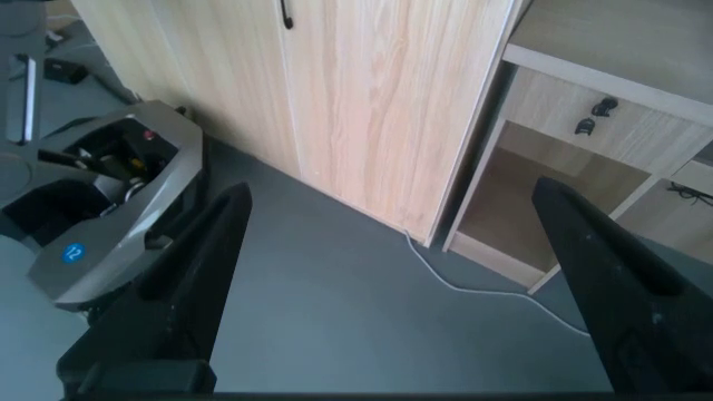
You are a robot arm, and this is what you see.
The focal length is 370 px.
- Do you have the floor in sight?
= yes
